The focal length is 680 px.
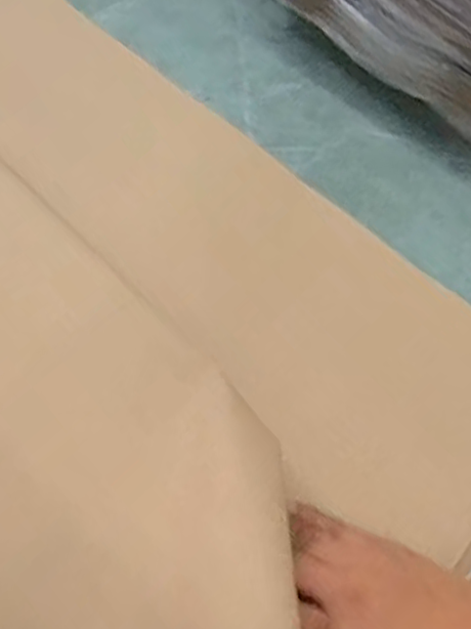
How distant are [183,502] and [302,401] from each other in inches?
4.88

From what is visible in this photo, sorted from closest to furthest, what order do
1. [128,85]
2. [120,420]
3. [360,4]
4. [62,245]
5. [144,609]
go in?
[144,609] → [120,420] → [62,245] → [360,4] → [128,85]

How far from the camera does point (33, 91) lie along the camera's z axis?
537mm

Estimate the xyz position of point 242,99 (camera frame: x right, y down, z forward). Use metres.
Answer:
(0.006, -0.189, 0.577)

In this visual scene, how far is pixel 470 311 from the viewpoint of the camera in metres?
0.486

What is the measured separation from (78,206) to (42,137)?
0.075 meters

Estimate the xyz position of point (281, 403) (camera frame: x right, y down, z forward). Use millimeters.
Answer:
(31, 59, 469)

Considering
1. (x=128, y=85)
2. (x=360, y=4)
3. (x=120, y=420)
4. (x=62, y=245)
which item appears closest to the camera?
(x=120, y=420)

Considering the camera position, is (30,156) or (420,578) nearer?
(420,578)

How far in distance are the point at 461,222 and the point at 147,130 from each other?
26.1 centimetres

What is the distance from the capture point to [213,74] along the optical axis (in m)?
0.590

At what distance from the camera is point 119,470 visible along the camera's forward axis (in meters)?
0.390

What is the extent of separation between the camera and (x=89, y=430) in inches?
15.82

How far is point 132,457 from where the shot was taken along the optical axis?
1.290 feet

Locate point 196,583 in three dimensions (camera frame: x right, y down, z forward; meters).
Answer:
(-0.019, 0.132, 0.360)

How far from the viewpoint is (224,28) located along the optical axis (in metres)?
0.620

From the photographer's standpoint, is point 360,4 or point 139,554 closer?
point 139,554

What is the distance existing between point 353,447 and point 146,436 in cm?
14.8

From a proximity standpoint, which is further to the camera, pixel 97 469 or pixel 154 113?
pixel 154 113

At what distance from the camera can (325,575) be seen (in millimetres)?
387

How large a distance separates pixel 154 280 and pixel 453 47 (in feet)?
0.901

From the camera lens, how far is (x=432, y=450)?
1.529 feet

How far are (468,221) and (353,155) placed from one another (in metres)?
0.108
